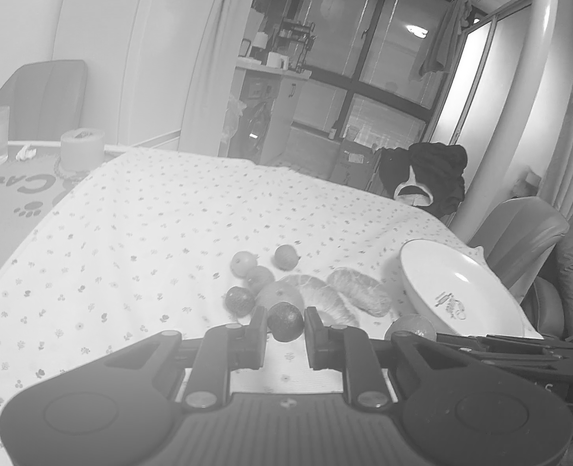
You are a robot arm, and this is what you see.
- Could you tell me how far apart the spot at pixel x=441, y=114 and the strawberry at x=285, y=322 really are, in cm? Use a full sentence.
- A straight line from the spot at pixel x=441, y=114 to the strawberry at x=285, y=322 would be 265.1 centimetres long.
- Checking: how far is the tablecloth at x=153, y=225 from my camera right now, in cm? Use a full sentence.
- Looking through the camera, the tablecloth at x=153, y=225 is about 31.1 centimetres away.
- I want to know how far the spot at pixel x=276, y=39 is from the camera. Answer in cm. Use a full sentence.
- The range from the camera to the spot at pixel x=276, y=39 is 239.2 centimetres.
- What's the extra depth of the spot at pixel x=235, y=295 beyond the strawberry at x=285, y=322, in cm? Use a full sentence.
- Measured from the camera, the spot at pixel x=235, y=295 sits behind the strawberry at x=285, y=322 by 9.7 centimetres.
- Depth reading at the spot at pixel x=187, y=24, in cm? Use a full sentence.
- The z-distance from the camera to the spot at pixel x=187, y=24 is 82.2 centimetres.
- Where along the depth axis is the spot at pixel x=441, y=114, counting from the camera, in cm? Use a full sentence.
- The spot at pixel x=441, y=114 has a depth from the camera of 214.6 centimetres.
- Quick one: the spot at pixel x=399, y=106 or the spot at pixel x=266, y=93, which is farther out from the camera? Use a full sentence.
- Depth comparison of the spot at pixel x=266, y=93 and the spot at pixel x=399, y=106: the farther is the spot at pixel x=399, y=106.
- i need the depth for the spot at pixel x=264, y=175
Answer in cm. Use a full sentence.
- Measured from the camera, the spot at pixel x=264, y=175 is 50.5 centimetres away.
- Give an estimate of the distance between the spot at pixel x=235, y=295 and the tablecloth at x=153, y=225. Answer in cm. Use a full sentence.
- The segment joining the spot at pixel x=235, y=295 and the tablecloth at x=153, y=225 has a length of 14.8 centimetres.
